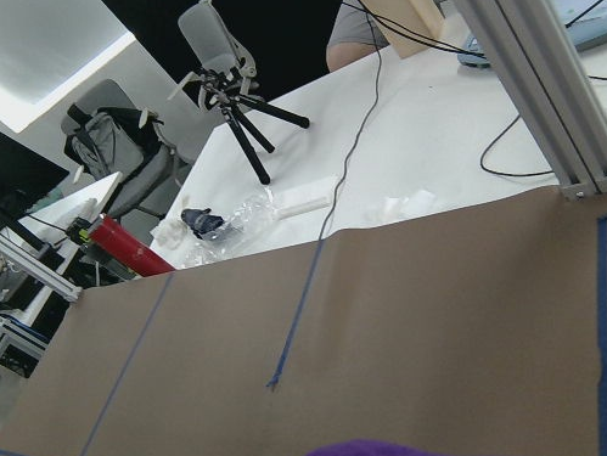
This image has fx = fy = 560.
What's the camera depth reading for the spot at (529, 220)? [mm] Around 647 mm
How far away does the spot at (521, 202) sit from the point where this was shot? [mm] Around 671 mm
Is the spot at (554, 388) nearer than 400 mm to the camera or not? No
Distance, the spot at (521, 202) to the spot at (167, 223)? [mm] Around 1043 mm
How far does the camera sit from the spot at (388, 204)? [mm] Around 972 mm
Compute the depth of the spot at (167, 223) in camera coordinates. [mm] Around 1507 mm
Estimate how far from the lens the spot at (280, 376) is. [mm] Around 748 mm
